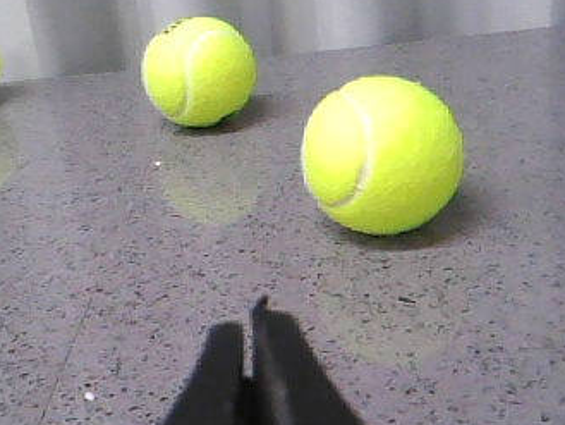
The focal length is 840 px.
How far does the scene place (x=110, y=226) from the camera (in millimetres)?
394

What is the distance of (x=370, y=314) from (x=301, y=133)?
0.192m

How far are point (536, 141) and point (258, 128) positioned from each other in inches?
6.12

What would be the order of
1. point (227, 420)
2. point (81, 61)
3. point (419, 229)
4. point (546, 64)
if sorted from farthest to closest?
point (81, 61) → point (546, 64) → point (419, 229) → point (227, 420)

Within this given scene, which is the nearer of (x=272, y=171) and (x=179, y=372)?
(x=179, y=372)

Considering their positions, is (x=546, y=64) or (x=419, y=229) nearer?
(x=419, y=229)

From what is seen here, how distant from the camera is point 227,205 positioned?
0.401 metres

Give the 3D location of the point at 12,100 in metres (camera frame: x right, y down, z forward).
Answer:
(-0.195, -0.081, 0.600)

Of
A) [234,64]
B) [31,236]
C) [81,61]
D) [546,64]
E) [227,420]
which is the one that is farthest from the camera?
[81,61]

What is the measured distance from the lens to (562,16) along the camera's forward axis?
645 millimetres

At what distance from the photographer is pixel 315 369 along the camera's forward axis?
10.0 cm

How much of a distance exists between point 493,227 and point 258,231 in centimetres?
9.9

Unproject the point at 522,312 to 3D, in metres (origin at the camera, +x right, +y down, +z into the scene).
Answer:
(0.083, 0.034, 0.302)

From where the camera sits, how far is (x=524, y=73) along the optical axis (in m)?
0.544

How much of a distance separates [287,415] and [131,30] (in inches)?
24.37

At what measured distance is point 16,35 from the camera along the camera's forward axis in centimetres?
63.9

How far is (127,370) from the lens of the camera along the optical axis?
291 millimetres

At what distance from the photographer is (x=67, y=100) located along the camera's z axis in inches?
23.10

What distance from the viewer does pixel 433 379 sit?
0.273 meters

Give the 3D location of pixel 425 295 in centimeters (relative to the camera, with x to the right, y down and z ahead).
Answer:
(5.2, 3.0, 31.7)

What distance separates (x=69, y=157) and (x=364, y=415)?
11.07 inches

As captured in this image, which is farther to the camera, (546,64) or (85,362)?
(546,64)
